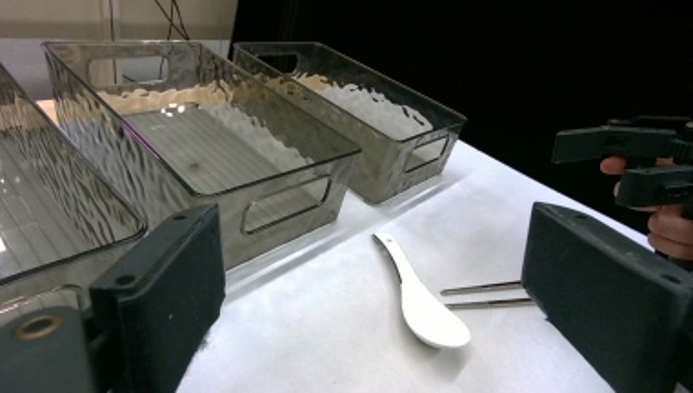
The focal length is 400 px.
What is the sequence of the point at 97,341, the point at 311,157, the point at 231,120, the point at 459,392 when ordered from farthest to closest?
the point at 231,120, the point at 311,157, the point at 459,392, the point at 97,341

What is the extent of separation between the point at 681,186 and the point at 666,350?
229mm

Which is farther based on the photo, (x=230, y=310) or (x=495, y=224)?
(x=495, y=224)

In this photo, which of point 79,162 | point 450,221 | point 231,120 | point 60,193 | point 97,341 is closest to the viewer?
point 97,341

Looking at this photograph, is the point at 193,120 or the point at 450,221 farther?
the point at 193,120

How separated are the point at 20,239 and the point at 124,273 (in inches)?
10.35

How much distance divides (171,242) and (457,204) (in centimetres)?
40.8

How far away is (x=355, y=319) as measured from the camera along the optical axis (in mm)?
282

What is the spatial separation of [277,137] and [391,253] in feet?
0.55

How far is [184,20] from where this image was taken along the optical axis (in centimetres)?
161.0

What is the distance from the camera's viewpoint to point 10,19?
1207 mm

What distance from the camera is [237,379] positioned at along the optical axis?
224mm

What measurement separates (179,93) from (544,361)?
45.7 cm

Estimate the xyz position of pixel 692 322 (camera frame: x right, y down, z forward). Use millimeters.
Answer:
(55, 20, 62)

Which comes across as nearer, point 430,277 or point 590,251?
point 590,251

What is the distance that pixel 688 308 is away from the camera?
6.1cm

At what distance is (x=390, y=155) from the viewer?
1.228 feet

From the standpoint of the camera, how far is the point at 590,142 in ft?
1.01

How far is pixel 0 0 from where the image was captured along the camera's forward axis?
1.17 m

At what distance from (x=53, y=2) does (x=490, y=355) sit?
1627 millimetres

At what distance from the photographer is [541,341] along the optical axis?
31.1cm

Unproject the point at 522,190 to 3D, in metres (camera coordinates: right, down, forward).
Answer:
(0.237, -0.009, 0.532)

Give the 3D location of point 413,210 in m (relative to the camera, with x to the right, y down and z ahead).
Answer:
(0.071, 0.014, 0.420)
